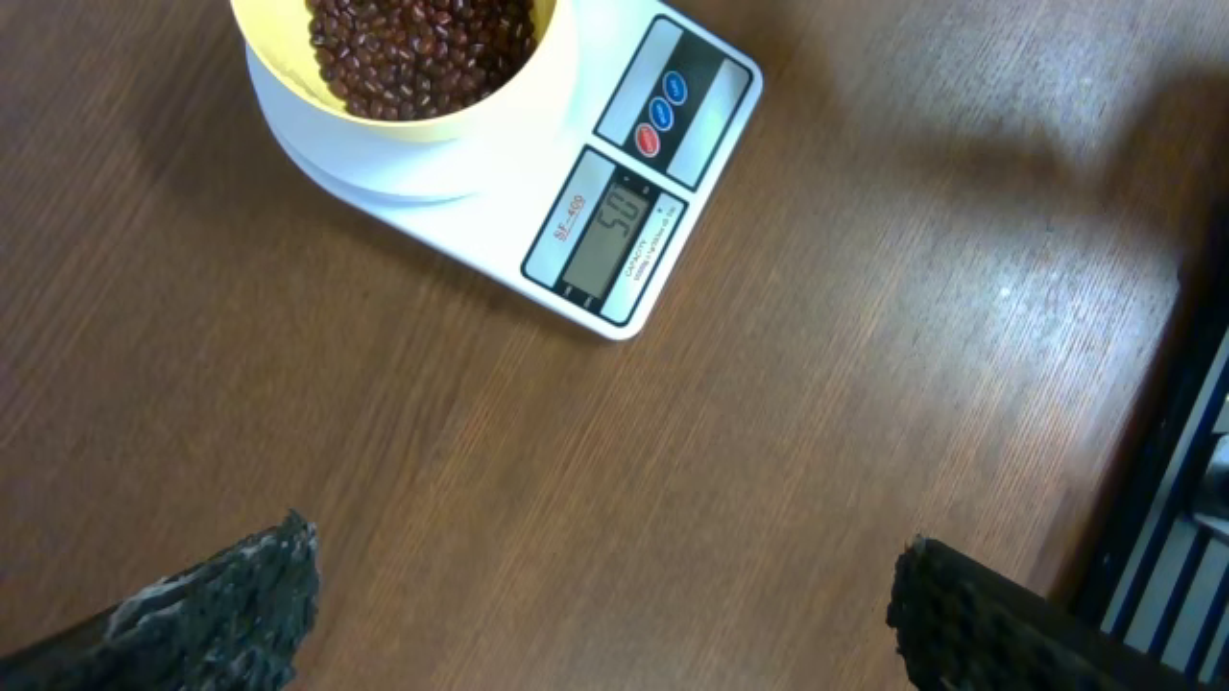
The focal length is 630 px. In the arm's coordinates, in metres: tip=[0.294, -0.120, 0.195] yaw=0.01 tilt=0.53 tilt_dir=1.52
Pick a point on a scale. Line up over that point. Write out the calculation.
Scale: at (561, 204)
Spot straight below the gripper: (598, 449)
Gap right in the image ~ -0.019 m
Gap up in the image ~ 0.113 m
Image right, in the arm's axes = (cos(yaw), sin(yaw)) = (cos(0.01), sin(0.01)) = (1.000, 0.010)
Image up, in the arm's axes = (-sin(yaw), cos(yaw)) = (-0.010, 1.000)
Move = gap right * image right + gap up * image up = -0.019 * (1.000, 0.010) + 0.113 * (-0.010, 1.000) = (-0.020, 0.113) m
New position = tip + move = (0.294, -0.120) + (-0.020, 0.113) = (0.274, -0.007) m
Distance to move = sqrt((-0.020)**2 + 0.113**2) = 0.115 m
Lined up to begin with (within 0.02 m)? 0.115 >= 0.02, so no
